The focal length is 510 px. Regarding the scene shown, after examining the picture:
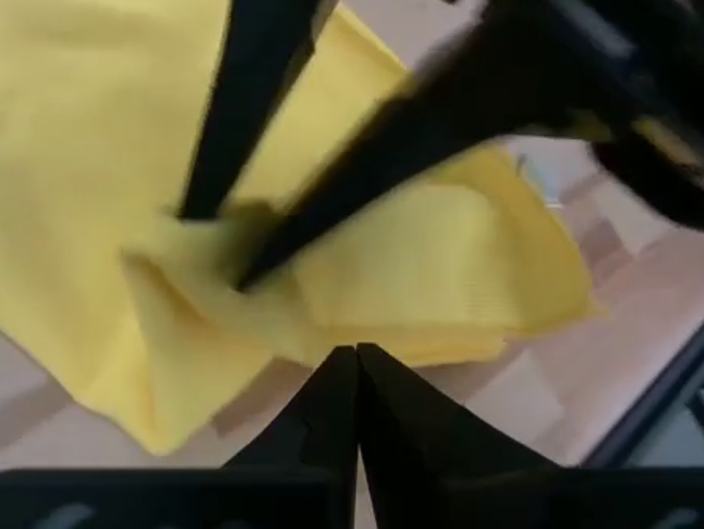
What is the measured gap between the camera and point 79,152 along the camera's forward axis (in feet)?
0.556

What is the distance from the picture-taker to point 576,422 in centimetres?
24.3

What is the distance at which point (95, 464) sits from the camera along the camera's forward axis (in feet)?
0.476

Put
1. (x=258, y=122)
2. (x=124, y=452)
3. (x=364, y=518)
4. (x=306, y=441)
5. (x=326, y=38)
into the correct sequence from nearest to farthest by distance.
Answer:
1. (x=306, y=441)
2. (x=258, y=122)
3. (x=124, y=452)
4. (x=364, y=518)
5. (x=326, y=38)

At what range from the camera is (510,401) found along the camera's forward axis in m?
0.228

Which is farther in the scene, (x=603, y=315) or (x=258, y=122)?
(x=603, y=315)

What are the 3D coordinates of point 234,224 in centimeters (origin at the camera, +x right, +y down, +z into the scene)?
(-2.7, -0.9, 11.5)

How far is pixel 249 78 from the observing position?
93 mm

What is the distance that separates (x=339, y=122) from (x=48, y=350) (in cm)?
14.7

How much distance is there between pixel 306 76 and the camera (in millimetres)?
225

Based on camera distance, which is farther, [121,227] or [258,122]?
[121,227]

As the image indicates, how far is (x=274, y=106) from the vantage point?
0.326 feet

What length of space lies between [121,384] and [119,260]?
0.041 m

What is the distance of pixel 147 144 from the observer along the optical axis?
18.3 cm

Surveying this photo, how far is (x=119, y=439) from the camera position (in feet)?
0.493

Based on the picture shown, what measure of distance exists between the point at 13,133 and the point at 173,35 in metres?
0.075

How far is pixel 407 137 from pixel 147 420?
0.117 meters

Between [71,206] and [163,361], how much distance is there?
62 mm

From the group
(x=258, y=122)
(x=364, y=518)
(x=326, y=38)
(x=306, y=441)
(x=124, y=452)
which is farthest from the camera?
(x=326, y=38)

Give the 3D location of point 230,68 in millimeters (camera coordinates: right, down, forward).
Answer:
(-22, -35, 92)

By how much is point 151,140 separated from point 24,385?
95 millimetres

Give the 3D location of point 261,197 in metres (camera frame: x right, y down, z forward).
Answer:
(-0.035, -0.026, 0.197)

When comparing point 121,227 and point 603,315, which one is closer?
point 121,227
